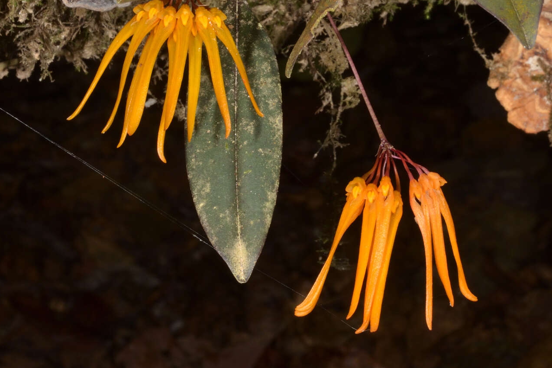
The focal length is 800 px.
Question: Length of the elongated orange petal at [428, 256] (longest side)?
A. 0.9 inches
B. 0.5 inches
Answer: A

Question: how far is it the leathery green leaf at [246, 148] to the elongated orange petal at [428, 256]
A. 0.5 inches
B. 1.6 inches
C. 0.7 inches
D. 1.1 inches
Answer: B

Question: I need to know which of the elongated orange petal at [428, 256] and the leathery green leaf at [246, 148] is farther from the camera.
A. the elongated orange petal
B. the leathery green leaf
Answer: B

